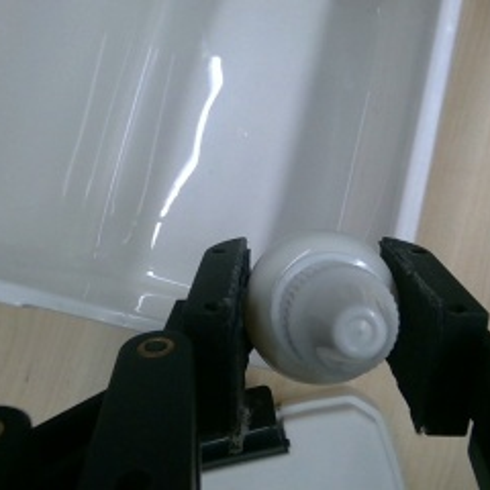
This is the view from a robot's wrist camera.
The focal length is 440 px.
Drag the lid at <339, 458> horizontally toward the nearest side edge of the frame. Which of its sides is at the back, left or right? left
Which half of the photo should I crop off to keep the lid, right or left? left
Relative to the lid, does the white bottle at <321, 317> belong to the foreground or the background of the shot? the foreground
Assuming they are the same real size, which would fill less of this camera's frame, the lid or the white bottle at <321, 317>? the lid
